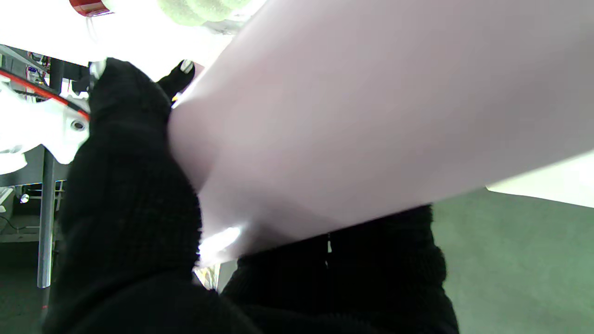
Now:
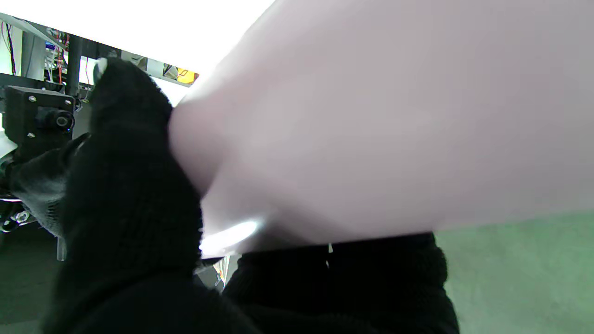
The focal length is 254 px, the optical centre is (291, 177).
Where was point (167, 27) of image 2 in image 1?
[148, 48]
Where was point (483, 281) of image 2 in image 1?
[466, 283]
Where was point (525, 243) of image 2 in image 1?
[502, 243]
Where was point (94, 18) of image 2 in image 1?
[74, 42]
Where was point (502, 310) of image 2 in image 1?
[486, 310]
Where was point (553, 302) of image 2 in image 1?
[532, 299]
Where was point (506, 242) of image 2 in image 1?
[484, 243]
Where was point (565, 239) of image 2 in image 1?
[538, 237]
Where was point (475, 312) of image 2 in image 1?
[461, 315]
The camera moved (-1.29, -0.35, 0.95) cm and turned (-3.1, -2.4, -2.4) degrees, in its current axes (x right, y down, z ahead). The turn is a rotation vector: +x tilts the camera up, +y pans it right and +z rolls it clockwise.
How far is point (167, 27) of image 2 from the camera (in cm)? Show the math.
In image 1: (148, 48)
Lens distortion: small
With the camera's turn undone = (148, 48) rotated by (3.1, 2.4, 2.4) degrees = (163, 28)
Shift in x = 163 - 167 = -4 px, too small to triangulate
Depth: about 47.2 cm
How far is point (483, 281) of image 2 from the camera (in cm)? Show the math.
In image 1: (466, 283)
Lens distortion: small
With the camera's turn undone = (466, 283) rotated by (3.1, 2.4, 2.4) degrees = (474, 278)
Shift in x = 474 - 483 = -9 px, too small to triangulate
Depth: about 48.0 cm
